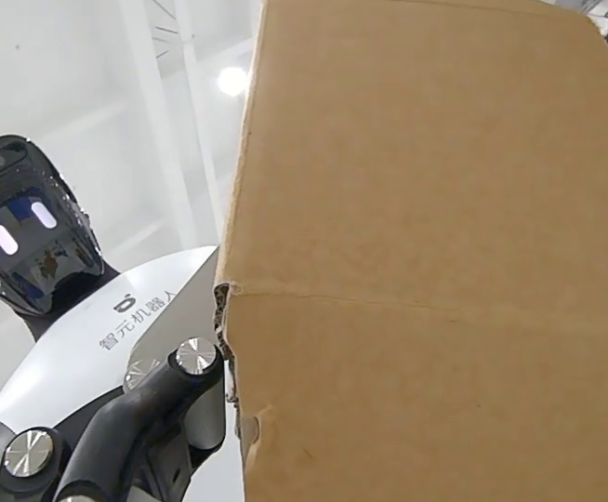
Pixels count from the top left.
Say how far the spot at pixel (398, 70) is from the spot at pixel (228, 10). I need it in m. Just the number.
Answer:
3.6
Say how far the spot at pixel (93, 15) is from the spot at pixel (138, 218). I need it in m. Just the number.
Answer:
1.6
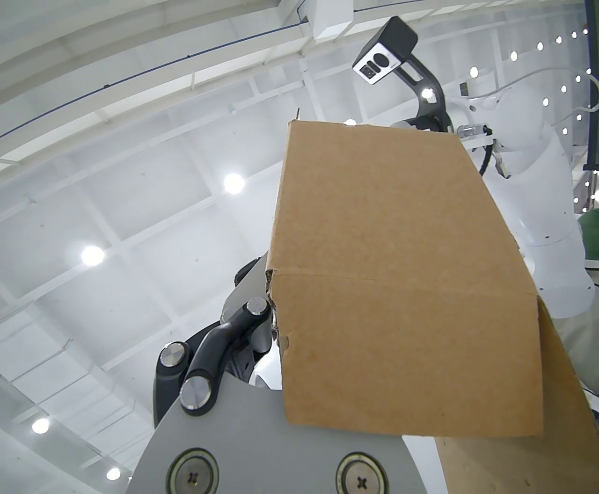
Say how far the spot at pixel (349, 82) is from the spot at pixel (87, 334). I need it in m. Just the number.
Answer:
5.3
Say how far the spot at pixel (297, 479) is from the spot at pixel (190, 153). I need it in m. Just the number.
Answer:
3.4
